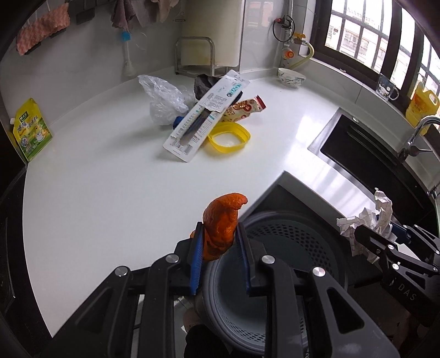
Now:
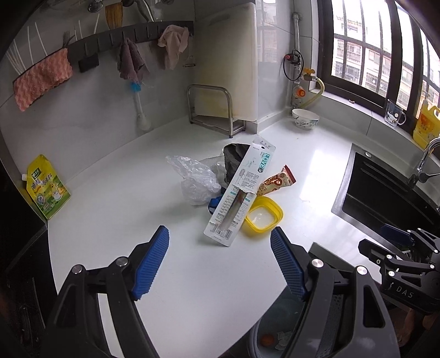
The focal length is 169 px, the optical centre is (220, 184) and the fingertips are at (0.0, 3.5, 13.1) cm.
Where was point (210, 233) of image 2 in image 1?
[170, 146]
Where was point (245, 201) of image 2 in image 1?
[209, 119]
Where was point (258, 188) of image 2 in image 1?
[226, 111]
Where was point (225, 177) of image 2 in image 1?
[193, 101]
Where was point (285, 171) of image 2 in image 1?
[256, 99]
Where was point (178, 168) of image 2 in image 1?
[147, 86]
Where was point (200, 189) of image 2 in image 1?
[167, 108]
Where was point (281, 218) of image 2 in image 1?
[248, 140]
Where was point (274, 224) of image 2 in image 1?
[239, 146]
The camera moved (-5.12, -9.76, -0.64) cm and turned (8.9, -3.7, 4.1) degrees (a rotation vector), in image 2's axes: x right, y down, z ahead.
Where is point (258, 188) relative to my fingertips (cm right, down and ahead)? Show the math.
Same point in image 1: (226, 111)
Lens distortion: too large to triangulate
Estimated depth ~ 31.5 cm
Right of the camera ~ 7.4 cm
Down from the camera ~ 0.8 cm
Offset = (right, down, depth) - fingertips = (7.4, 0.8, 31.5) - (0.0, 3.5, 13.1) = (7.4, -2.7, 18.4) cm
If I closed now, would that point be between the fingertips? no
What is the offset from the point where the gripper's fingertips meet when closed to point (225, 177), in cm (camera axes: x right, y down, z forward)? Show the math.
Same point in image 1: (193, 101)
Lens distortion: too large to triangulate
Estimated depth ~ 33.9 cm
Right of the camera = (x - centre x) * depth / focal length = (225 - 220) * 33.9 / 169 = 1.0 cm
Down from the camera = (y - centre y) * depth / focal length = (177 - 184) * 33.9 / 169 = -1.4 cm
Offset = (right, down, depth) - fingertips = (1.0, -1.4, 33.9) - (0.0, 3.5, 13.1) = (1.0, -4.9, 20.8) cm
If I closed now, would that point be between the fingertips? no
